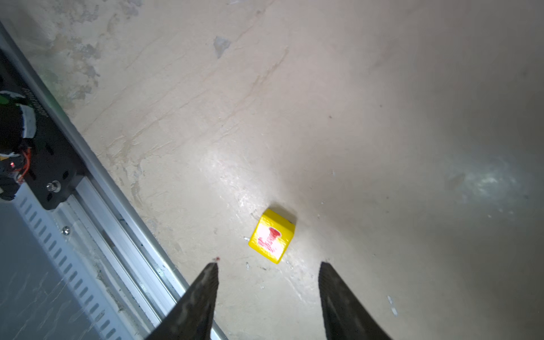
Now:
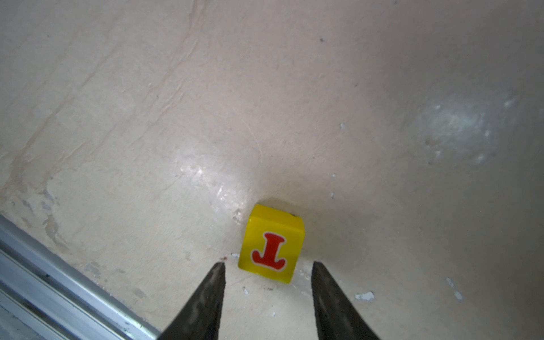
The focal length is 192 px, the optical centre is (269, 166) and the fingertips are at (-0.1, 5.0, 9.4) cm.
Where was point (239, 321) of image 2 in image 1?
[238, 286]
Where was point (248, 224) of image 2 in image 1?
[259, 220]
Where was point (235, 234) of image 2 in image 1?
[249, 224]
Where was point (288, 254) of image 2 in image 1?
[280, 244]
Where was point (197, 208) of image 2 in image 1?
[229, 201]
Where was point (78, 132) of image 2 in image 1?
[168, 135]
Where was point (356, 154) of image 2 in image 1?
[339, 193]
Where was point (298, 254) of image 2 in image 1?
[286, 246]
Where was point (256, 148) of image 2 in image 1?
[275, 173]
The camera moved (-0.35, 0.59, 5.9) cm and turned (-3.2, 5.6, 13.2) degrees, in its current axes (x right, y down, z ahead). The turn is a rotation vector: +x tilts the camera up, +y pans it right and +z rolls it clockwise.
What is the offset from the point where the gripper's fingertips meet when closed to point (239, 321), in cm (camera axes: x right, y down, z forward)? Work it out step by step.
Match in image 1: (238, 286)
Lens distortion: small
Without the rotation = (238, 286) rotated by (3.2, -5.6, -13.2) degrees = (247, 279)
Shift in y = 279 - 321 = -42 px
Pixels from centre = 279 - 166 = 113 px
Depth = (focal length * move down - pixels from centre * move ahead) / shift = (192 * 0.59 - 113 * 5.9) / (-42) = (113.28 - 666.7) / (-42) = -553.42 / (-42) = 13.2 cm
Right of the camera ~ -2.0 cm
Down from the camera ~ 10.0 cm
Offset = (right, down, depth) - fingertips = (-2.0, 10.0, 13.2) - (-0.1, 5.0, 9.4) = (-1.9, 5.0, 3.8) cm
If I closed now, would that point be between the fingertips? no
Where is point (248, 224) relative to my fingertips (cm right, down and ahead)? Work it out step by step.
Match in image 1: (259, 220)
Lens distortion: small, but non-square pixels can throw off triangulation
Depth by eye ~ 9.7 cm
Right of the camera ~ -1.0 cm
Down from the camera ~ 2.7 cm
Offset = (right, down, depth) - fingertips = (-1.0, 2.7, 9.7) - (-0.1, 5.0, 9.4) = (-0.9, -2.3, 0.3) cm
If I closed now, would that point be between the fingertips? no
